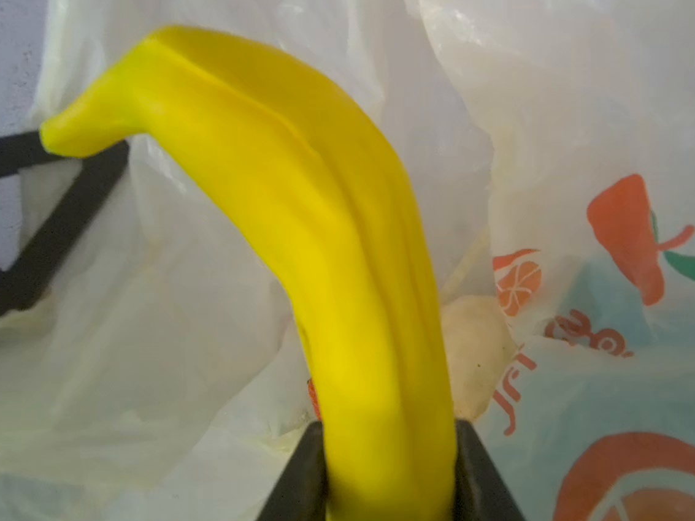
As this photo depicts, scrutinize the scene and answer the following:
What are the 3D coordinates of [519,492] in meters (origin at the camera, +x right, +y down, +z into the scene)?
(0.056, 0.068, 0.135)

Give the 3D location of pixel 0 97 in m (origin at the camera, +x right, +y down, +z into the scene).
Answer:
(-0.382, -0.174, 0.485)

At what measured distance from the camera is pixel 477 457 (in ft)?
0.266

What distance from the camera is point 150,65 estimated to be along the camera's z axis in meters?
0.073

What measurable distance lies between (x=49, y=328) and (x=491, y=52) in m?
0.164

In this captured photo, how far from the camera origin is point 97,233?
6.11 inches

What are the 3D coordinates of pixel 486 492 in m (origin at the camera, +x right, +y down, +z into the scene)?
(0.024, 0.037, 0.073)

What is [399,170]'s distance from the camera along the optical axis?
0.235 ft

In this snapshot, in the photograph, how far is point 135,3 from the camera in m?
0.112

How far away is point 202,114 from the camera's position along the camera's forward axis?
7.0cm

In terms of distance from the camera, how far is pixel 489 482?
0.075 metres

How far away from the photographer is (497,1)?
0.093 metres

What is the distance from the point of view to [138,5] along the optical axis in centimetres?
11.2
